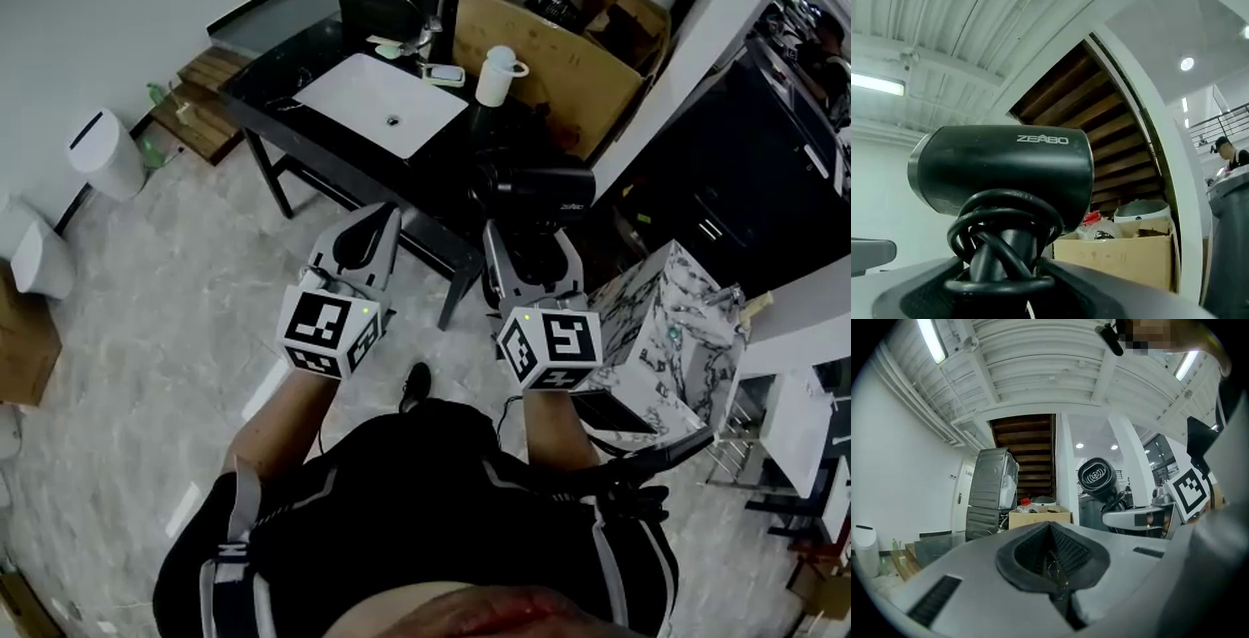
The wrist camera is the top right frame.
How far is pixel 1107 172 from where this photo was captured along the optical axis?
7.726 ft

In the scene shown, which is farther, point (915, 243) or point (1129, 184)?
point (1129, 184)

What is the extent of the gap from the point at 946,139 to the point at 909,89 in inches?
90.29

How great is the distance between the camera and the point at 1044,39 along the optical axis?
125.5 cm

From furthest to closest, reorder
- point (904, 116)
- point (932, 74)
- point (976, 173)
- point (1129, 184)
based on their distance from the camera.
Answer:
point (1129, 184) → point (904, 116) → point (932, 74) → point (976, 173)

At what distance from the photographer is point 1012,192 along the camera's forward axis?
0.250 feet

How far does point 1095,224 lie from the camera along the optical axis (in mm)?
896

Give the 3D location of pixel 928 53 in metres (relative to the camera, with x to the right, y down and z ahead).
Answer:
(-1.086, -1.106, 1.080)

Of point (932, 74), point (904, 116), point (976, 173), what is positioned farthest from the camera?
point (904, 116)

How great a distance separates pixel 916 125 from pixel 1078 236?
8.883 ft

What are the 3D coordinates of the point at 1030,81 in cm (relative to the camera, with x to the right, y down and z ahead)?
(-16.8, -82.5, 160.7)

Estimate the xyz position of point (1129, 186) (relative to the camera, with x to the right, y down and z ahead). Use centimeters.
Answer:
(128.6, 40.0, 252.7)

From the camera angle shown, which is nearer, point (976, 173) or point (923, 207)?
point (976, 173)

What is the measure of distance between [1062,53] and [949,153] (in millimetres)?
1634

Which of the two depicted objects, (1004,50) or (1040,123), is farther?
(1040,123)

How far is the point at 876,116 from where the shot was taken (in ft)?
4.651

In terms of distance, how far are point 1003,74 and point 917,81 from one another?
106.3cm

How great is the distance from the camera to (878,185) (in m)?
1.280

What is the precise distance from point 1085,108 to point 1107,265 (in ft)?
5.801

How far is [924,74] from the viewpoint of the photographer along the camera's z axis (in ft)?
4.393

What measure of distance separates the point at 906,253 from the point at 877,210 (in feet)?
2.489

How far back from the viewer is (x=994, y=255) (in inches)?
2.41

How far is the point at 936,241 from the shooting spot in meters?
1.681
